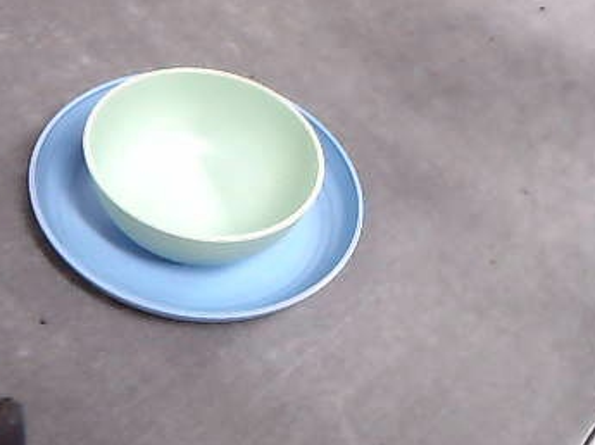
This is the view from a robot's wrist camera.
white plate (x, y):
not found
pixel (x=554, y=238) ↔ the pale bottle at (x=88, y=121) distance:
not in the image
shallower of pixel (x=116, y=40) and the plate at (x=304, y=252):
the plate at (x=304, y=252)
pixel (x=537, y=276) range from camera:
20.5 in
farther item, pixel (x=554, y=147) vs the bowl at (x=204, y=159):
pixel (x=554, y=147)
